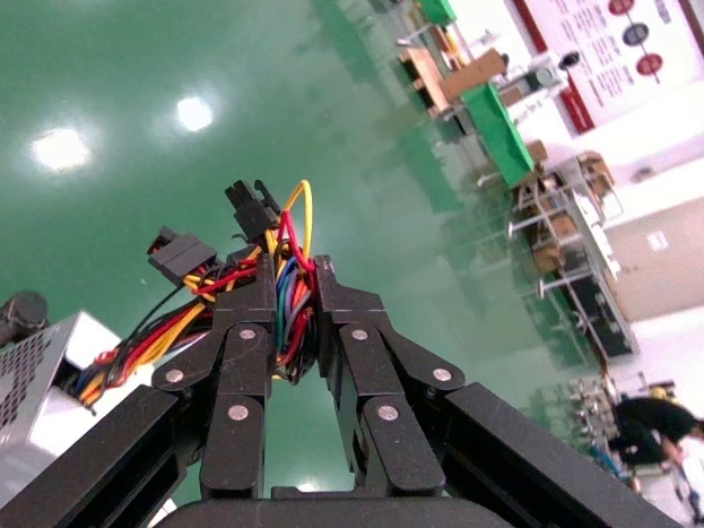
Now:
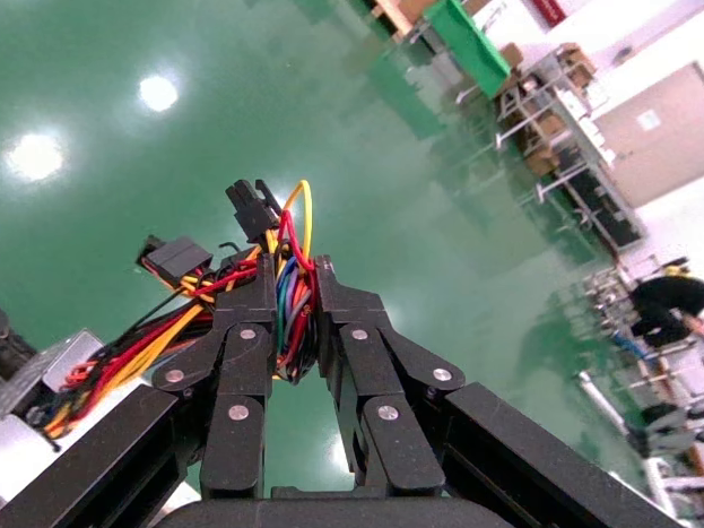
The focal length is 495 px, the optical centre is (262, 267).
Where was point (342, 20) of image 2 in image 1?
[384, 85]
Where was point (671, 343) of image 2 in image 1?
[646, 465]
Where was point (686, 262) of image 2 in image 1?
[673, 387]
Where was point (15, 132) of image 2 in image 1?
[57, 125]
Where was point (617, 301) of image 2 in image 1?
[599, 411]
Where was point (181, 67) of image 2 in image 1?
[222, 96]
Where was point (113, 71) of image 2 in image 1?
[162, 87]
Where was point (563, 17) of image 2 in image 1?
[591, 127]
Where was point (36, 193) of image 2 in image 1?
[64, 186]
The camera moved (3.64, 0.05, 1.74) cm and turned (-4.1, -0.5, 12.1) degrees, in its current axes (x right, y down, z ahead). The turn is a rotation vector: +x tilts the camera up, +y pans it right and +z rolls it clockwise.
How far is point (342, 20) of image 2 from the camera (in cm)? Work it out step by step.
In image 1: (384, 85)
Lens distortion: small
With the camera's turn undone = (384, 85) rotated by (4.1, 0.5, -12.1) degrees = (346, 20)
Shift in x = 346 - 342 = 4 px, too small to triangulate
Depth ≈ 408.7 cm
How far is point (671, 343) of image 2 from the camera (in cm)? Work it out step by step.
In image 1: (646, 465)
Lens distortion: small
With the camera's turn undone = (646, 465) rotated by (4.1, 0.5, -12.1) degrees = (674, 343)
Shift in x = 674 - 671 = 3 px, too small to triangulate
Depth ≈ 475.3 cm
